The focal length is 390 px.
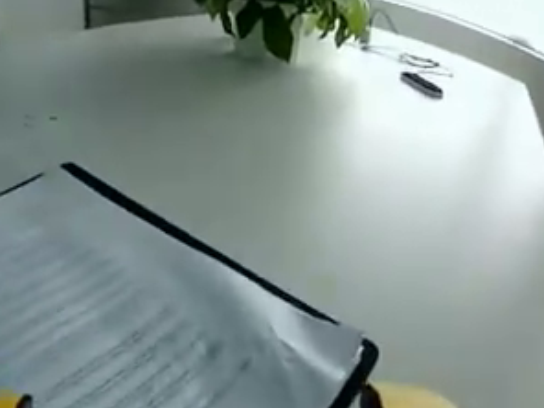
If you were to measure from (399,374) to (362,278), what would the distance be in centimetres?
8.1

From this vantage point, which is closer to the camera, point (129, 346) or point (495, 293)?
point (129, 346)

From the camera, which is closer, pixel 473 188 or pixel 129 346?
pixel 129 346

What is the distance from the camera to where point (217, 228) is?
0.294 m

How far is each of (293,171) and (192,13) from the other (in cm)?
271.9

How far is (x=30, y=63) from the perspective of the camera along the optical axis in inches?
25.22

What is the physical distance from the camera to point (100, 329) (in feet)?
0.624

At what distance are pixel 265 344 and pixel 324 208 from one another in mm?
166

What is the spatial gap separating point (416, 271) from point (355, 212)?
0.265 ft

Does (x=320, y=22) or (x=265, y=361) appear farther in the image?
(x=320, y=22)

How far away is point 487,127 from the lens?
0.661m

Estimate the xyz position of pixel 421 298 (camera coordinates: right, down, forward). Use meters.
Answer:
(0.113, 0.067, 0.266)

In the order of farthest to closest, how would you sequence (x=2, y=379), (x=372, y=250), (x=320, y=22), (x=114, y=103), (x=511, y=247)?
(x=320, y=22) > (x=114, y=103) > (x=511, y=247) > (x=372, y=250) > (x=2, y=379)

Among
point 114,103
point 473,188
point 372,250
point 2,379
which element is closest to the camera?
point 2,379

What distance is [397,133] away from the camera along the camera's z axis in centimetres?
52.7

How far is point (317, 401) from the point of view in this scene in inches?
6.99

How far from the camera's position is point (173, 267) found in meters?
0.242

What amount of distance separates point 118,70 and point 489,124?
71.4cm

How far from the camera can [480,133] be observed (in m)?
0.616

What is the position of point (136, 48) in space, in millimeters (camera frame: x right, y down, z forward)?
(-279, -341, 755)

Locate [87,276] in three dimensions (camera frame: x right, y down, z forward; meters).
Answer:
(-0.115, 0.046, 0.221)

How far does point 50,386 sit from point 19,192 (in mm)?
198

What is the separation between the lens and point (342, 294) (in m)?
0.258
